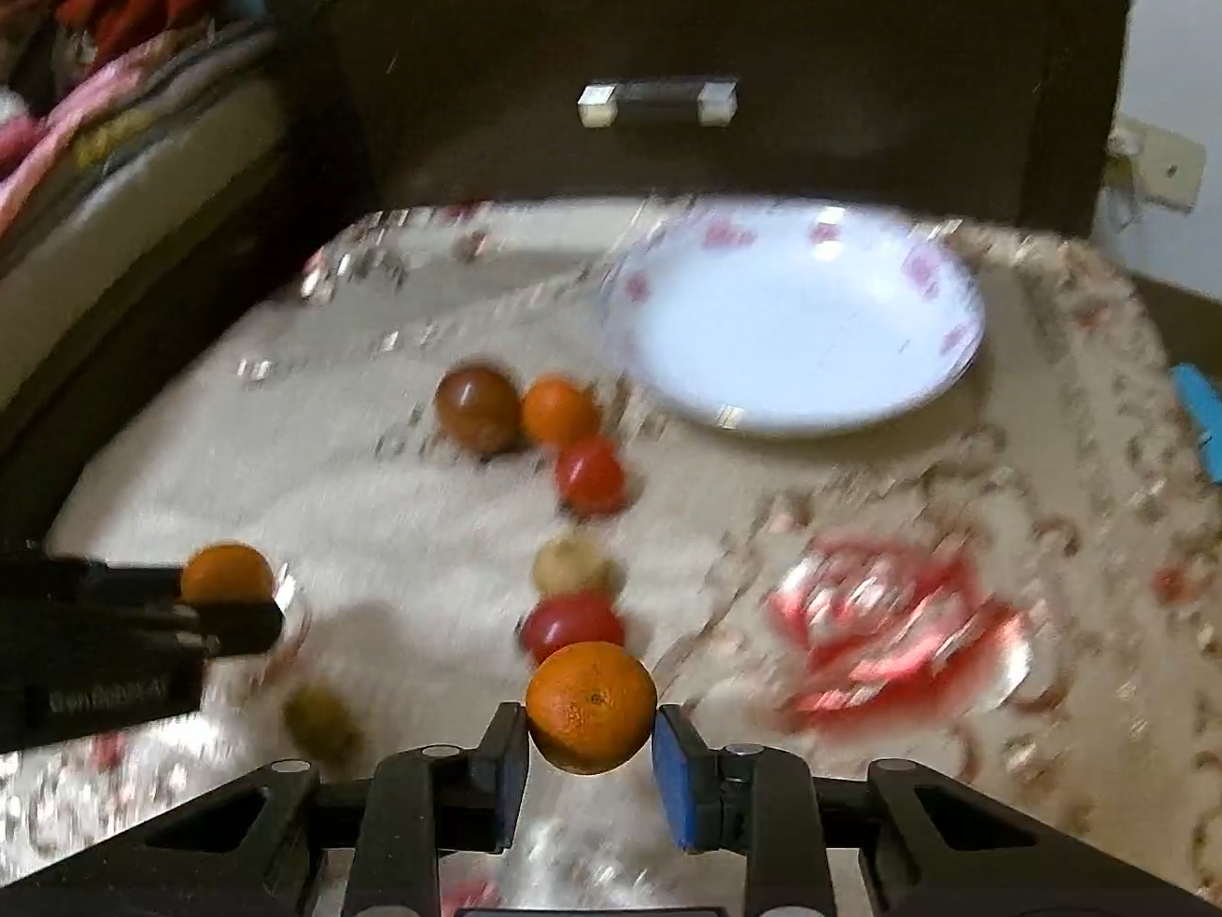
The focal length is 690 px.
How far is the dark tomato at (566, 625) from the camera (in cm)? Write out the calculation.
Actual size ≈ 3.3 cm
Edges: (519, 636), (616, 614)
Size in the image = √((616 − 519)² + (636 − 614)²) = 99 px
Distance = focal length × actual size ÷ size in the image = 690 × 3.3 ÷ 99 = 23.0 cm
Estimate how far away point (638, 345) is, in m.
0.31
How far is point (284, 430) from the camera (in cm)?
34.3
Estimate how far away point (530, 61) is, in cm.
34.6
